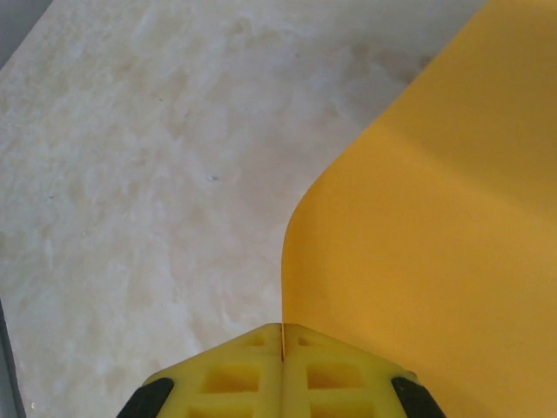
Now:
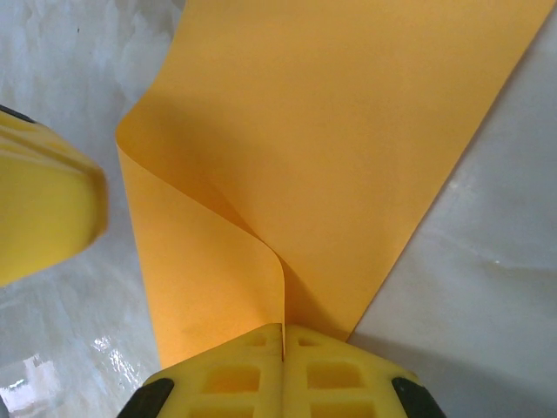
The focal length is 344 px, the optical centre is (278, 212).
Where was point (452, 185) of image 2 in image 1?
out of view
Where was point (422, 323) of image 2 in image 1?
out of view
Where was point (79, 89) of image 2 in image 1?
[280, 96]
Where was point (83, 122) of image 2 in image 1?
[275, 121]
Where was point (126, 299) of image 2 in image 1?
[272, 278]
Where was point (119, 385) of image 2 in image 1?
hidden
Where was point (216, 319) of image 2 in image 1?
[407, 311]
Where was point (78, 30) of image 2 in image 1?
[297, 56]
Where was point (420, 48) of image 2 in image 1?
out of view
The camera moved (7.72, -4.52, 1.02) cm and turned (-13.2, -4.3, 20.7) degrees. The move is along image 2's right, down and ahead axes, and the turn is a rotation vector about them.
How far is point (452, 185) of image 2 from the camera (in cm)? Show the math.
Match in image 1: out of view, so can't triangulate
Depth by eye ~ 7.0 cm
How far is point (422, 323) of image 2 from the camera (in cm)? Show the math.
Match in image 1: out of view, so can't triangulate
Depth by eye ~ 7.5 cm
